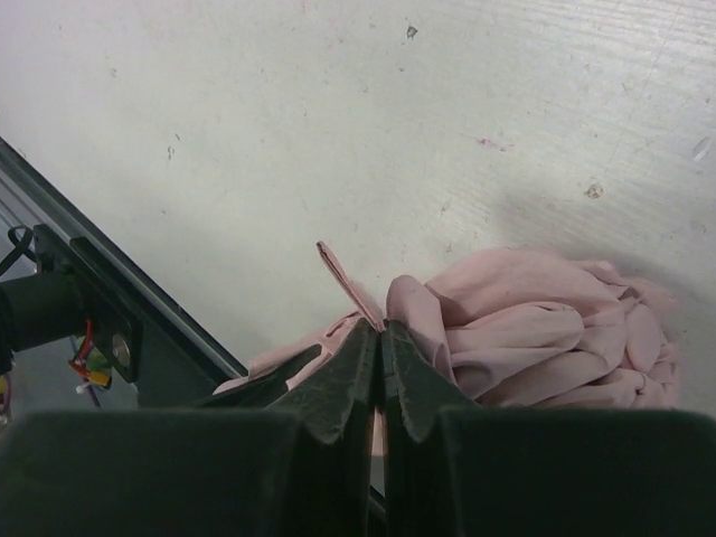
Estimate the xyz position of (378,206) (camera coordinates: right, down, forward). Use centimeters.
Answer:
(1.0, -2.8, 22.2)

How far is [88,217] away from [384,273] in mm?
329

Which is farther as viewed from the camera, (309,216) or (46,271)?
(46,271)

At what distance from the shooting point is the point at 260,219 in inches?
11.04

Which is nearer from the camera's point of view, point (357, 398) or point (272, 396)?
point (357, 398)

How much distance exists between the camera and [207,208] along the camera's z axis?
313mm

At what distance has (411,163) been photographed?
0.671 feet

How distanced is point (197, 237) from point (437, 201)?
0.624ft

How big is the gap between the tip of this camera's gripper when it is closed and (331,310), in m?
0.111

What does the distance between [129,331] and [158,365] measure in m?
0.038

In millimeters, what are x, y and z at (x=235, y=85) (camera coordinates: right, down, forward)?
(-66, -100, 268)

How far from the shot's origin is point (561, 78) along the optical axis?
0.157 meters

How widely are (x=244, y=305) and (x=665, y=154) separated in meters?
0.244

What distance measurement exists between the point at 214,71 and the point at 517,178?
0.190 m

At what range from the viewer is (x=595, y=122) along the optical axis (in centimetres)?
15.3

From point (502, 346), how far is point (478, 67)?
104 millimetres

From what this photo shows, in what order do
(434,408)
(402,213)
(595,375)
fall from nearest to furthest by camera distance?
1. (434,408)
2. (595,375)
3. (402,213)

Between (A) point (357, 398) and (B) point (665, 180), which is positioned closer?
(A) point (357, 398)

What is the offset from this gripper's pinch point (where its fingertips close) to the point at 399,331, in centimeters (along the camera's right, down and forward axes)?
(0.5, -0.1, -2.2)

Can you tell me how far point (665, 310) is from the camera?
0.488ft

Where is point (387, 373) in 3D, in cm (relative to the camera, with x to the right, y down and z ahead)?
(0.6, 2.1, 9.8)

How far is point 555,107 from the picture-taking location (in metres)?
0.160

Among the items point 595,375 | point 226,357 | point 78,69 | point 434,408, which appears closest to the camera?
point 434,408

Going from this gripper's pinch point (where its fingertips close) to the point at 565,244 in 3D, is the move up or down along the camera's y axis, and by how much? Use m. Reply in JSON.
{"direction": "up", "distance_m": 0.027}

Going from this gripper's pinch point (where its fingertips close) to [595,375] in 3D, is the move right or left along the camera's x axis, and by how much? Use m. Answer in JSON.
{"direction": "right", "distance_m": 0.060}

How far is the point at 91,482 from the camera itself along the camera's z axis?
1.23 inches

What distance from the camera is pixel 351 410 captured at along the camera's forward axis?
0.252 feet
